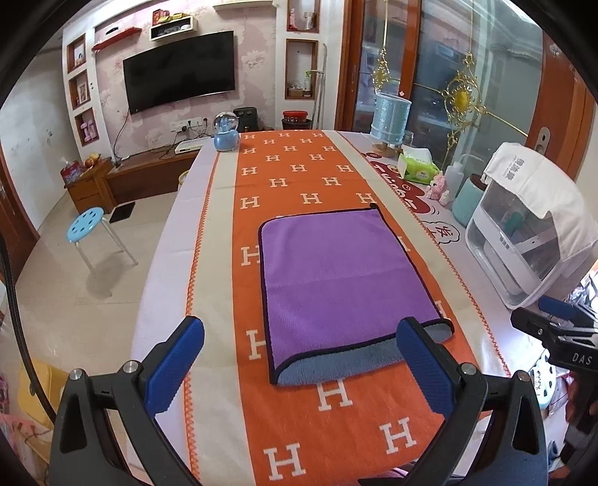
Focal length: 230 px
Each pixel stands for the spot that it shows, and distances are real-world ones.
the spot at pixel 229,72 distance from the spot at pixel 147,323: 85 inches
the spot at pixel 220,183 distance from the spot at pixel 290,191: 8 inches
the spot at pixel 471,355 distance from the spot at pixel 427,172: 23 inches
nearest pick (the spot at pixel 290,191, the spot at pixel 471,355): the spot at pixel 471,355
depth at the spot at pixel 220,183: 24 inches
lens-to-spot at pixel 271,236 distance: 18 inches
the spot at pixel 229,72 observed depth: 60 inches
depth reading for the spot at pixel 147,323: 12 inches
